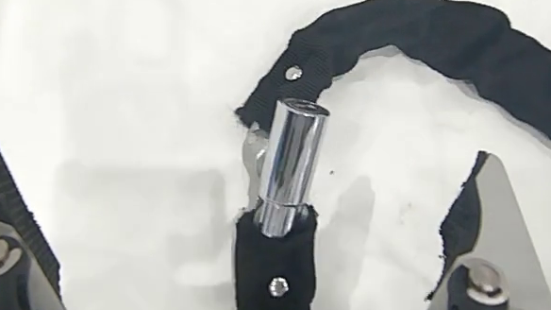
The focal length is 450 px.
> Looking at this picture, how long is the chrome cylinder? [cm] A rough figure will do.
The overall length of the chrome cylinder works out to 5 centimetres.
> Planning a pinch grasp on the chrome cylinder: how wide is it? [cm] A rough figure will do.
The chrome cylinder is roughly 2 centimetres across.
